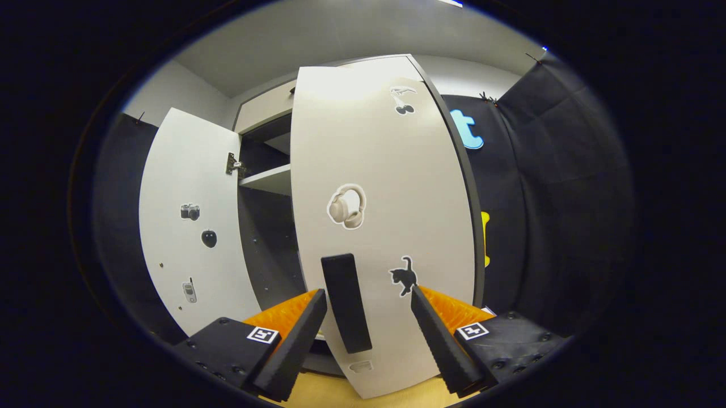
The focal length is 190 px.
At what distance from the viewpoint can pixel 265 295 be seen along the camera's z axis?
1.279ft

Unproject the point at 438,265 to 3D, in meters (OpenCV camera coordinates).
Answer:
(0.112, 0.097, 0.241)

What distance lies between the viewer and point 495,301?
62.5cm

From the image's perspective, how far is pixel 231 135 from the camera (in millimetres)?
340

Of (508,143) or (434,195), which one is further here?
(508,143)

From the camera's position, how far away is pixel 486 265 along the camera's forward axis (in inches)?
25.90

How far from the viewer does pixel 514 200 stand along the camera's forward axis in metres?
0.681

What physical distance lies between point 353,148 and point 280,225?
429 mm

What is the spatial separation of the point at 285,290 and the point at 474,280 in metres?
0.527

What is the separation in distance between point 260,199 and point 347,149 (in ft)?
1.188

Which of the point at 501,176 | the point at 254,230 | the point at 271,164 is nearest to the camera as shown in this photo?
the point at 254,230

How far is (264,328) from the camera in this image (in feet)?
0.225

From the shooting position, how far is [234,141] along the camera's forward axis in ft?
1.169

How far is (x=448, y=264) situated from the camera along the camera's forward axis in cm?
24.1

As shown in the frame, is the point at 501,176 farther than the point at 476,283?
Yes

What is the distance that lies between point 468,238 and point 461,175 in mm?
114

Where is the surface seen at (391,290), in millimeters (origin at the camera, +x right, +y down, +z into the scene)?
(40, 135, 236)

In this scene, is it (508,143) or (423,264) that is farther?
(508,143)

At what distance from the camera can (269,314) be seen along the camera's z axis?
0.087m

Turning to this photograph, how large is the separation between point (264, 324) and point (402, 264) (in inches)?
7.99

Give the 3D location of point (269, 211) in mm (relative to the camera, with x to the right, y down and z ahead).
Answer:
(-290, 11, 511)

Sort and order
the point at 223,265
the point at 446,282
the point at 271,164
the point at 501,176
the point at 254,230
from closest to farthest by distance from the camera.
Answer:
the point at 446,282 → the point at 223,265 → the point at 254,230 → the point at 271,164 → the point at 501,176

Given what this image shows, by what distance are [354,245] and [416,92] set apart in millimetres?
334
